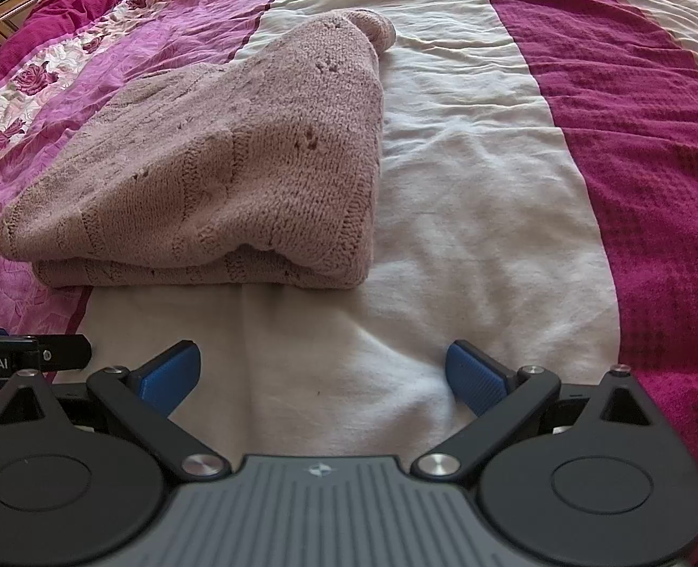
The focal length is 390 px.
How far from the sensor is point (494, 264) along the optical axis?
0.165m

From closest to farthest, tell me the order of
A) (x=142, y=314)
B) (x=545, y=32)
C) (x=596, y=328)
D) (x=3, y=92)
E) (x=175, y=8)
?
(x=596, y=328) < (x=142, y=314) < (x=545, y=32) < (x=3, y=92) < (x=175, y=8)

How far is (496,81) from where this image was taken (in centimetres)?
24.4

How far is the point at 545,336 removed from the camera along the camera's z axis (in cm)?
14.3

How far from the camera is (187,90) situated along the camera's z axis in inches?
9.69

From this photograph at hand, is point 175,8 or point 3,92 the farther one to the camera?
point 175,8

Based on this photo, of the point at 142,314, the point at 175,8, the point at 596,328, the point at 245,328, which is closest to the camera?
the point at 596,328

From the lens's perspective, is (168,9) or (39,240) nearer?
(39,240)

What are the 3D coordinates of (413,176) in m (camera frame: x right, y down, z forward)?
(0.033, -0.054, 0.197)

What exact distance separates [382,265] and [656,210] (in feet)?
0.468

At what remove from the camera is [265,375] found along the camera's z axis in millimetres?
153

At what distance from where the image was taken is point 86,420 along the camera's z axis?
0.075m

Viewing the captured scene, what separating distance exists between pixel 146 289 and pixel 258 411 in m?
0.103

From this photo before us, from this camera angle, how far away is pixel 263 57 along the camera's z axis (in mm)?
199

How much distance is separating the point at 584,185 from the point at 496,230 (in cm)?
5.8

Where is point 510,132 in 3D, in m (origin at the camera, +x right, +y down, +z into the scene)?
(0.094, -0.085, 0.204)

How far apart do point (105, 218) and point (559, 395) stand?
0.627 ft

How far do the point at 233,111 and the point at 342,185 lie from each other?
7.0cm

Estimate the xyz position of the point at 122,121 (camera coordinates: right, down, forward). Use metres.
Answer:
(-0.163, -0.115, 0.237)

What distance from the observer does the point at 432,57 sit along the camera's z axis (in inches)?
11.38

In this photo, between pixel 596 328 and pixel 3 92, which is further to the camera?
pixel 3 92

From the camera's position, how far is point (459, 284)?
16.5 cm

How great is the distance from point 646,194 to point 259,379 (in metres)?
0.204
